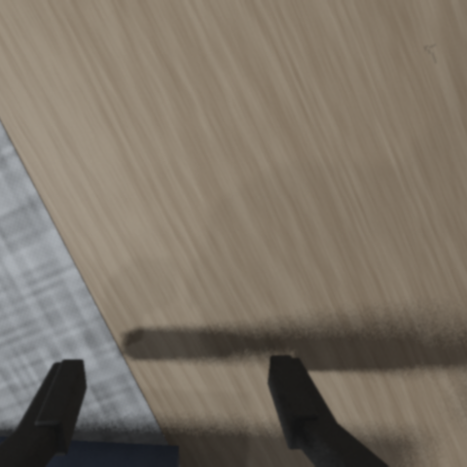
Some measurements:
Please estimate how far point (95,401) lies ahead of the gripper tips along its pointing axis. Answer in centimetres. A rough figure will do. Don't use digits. one centimetre
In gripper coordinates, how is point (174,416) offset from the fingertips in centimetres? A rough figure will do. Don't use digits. left: zero centimetres; down: three centimetres; forward: one centimetre
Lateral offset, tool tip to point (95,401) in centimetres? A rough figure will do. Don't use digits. left: three centimetres
